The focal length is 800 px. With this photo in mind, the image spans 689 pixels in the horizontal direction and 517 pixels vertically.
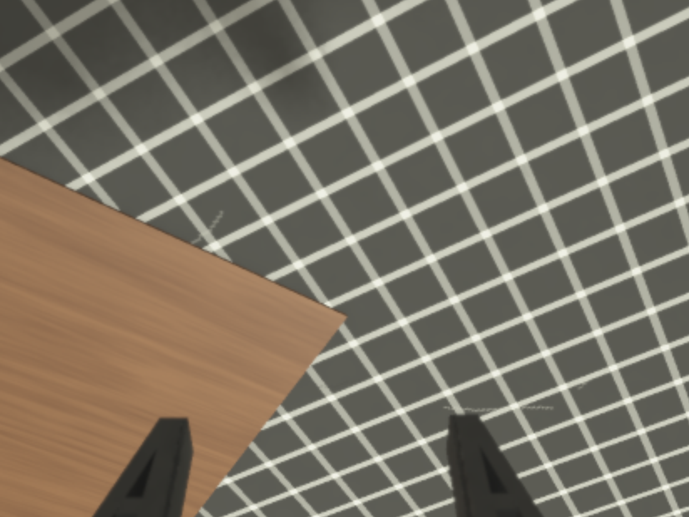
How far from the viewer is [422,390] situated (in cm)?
18.2

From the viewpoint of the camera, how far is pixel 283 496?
0.20m

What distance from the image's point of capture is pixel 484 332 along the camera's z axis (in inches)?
6.82

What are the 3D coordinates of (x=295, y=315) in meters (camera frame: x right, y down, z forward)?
(-0.010, 0.012, 0.168)

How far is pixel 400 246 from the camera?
0.524 feet

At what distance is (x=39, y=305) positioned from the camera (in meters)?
0.16

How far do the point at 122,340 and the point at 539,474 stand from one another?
0.11 metres

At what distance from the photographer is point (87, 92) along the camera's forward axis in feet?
0.46

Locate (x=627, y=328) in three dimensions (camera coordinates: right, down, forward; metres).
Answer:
(0.062, 0.015, 0.174)

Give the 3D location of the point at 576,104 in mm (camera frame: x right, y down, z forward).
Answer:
(41, -27, 144)

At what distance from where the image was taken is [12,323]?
0.17m

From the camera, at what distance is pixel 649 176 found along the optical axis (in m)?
0.15

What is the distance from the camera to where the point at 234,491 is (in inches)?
7.84
